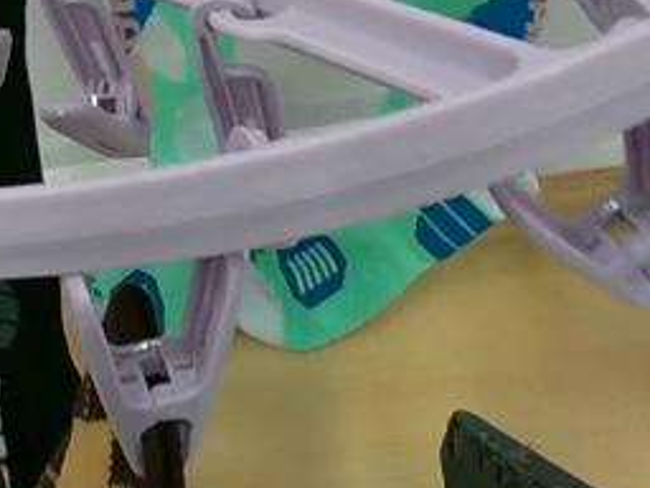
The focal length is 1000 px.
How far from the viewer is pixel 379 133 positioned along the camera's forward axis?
0.149 meters

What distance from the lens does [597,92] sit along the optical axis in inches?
6.41

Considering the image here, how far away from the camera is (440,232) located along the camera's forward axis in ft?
1.849

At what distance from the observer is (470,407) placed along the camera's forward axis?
60.7 cm

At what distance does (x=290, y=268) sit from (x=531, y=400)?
164 mm

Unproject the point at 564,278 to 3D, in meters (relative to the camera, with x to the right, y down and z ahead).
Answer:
(0.149, 0.023, 0.654)

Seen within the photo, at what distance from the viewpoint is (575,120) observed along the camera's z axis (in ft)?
0.535

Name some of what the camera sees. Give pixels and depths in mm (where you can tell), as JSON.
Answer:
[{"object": "base tray", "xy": [572, 387], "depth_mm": 611}, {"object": "teal-and-white sock", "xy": [364, 245]}]

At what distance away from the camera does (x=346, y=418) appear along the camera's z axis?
60.8 centimetres

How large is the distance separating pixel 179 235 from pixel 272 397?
18.93 inches

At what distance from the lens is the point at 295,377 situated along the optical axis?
2.054 ft

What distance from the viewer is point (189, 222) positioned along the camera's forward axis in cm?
14.9

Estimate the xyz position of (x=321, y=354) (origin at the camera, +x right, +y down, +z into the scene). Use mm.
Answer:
(-4, 71, 635)
